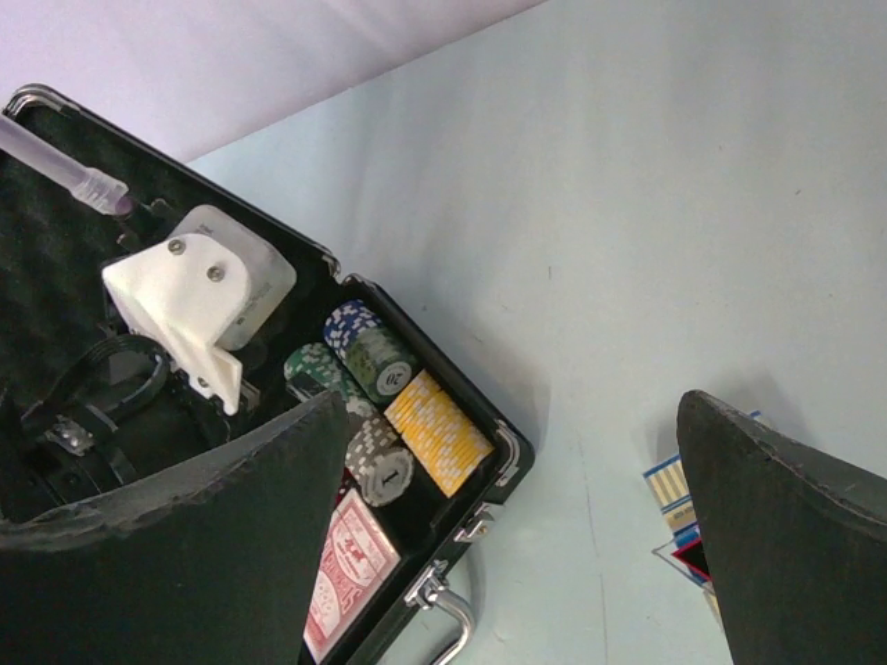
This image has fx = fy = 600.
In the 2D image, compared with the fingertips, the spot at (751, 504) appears lower.
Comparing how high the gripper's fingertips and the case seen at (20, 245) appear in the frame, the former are lower.
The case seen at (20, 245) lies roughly 355 millimeters from the fingertips.
